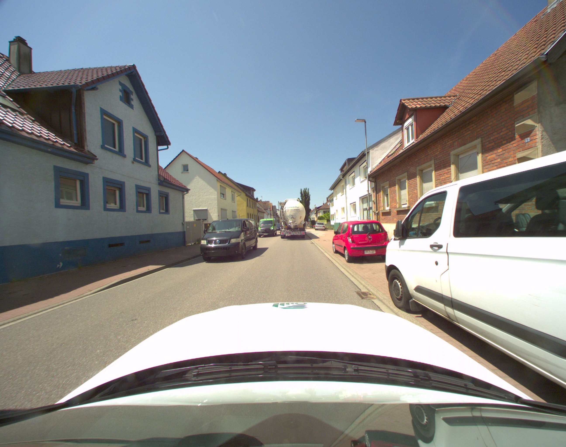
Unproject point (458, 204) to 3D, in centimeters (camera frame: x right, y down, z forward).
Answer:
(191, -19, 235)

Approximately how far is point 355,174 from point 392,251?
54.0ft

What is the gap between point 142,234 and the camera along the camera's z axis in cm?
1172

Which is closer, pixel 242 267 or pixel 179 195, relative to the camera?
pixel 242 267

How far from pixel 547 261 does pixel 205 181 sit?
25.4 m

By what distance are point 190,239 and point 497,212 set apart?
18627 mm

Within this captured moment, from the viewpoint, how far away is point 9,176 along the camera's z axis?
2.01 metres

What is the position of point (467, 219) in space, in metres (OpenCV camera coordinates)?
(2.03, -0.03, 2.38)

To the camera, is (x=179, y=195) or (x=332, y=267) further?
(x=179, y=195)

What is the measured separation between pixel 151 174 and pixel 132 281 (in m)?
8.37

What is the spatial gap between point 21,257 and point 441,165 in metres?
10.4

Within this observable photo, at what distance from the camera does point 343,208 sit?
26483 mm

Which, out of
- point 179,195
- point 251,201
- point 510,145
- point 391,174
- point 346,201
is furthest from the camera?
point 251,201

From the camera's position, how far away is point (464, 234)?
2.22m

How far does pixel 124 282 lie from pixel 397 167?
42.3 ft

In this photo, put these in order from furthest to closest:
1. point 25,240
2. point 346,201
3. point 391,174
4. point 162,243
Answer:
point 346,201
point 162,243
point 391,174
point 25,240

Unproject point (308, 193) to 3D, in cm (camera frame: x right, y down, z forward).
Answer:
(500, -637, 4819)

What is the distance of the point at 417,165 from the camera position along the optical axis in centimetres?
955

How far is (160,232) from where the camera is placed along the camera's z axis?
13353mm

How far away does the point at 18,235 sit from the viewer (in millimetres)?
1996

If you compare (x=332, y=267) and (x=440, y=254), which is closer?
(x=440, y=254)

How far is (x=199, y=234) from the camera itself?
19.4 meters

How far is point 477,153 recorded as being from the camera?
629cm
